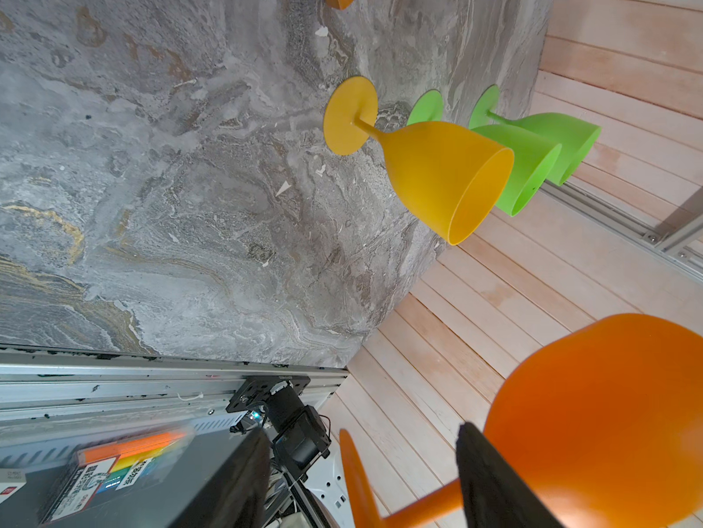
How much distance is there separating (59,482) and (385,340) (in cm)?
65.2

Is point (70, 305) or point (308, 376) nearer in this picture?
point (70, 305)

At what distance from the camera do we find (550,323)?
0.69 meters

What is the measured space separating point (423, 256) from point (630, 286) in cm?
47.6

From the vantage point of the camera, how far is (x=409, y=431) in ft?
2.45

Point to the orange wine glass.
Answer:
[624,421]

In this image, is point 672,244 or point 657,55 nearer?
point 657,55

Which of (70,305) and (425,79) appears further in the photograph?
(425,79)

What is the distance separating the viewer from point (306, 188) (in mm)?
330

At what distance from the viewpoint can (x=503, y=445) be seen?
14.0cm

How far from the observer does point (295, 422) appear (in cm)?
51.1

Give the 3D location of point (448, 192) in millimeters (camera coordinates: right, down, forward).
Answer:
(71, -48, 211)

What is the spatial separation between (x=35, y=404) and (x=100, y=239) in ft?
0.54

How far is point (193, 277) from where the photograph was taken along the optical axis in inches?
11.81

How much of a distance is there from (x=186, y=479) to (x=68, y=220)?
518 mm

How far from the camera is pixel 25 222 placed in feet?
0.64

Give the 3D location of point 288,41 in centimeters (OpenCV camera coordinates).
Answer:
(-4.8, -16.0, 23.3)

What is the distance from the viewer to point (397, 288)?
27.60 inches
